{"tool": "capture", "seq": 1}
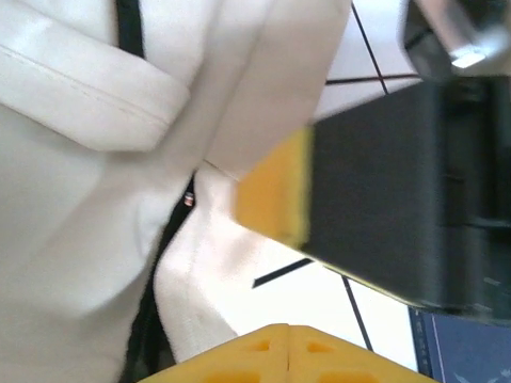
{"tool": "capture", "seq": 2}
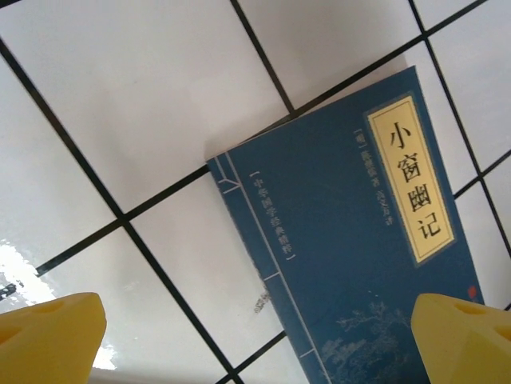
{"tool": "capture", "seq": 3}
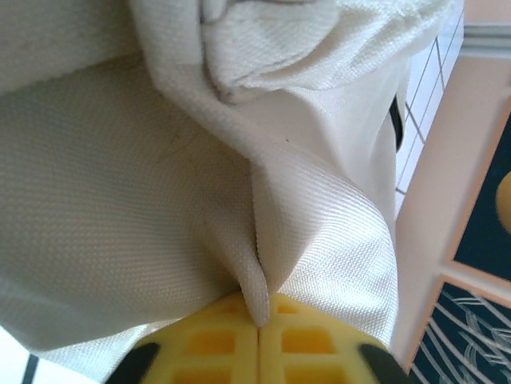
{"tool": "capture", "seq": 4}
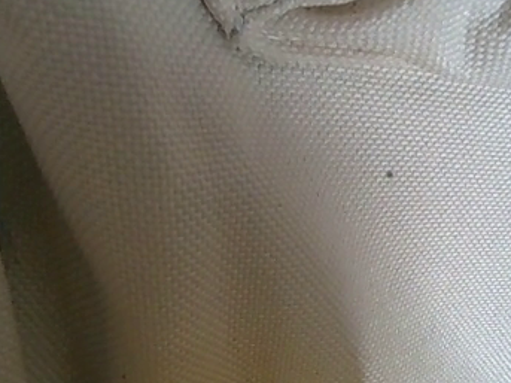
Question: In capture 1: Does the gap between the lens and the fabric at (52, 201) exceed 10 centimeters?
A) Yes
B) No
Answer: A

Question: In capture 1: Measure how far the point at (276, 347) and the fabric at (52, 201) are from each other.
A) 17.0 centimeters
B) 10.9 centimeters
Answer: B

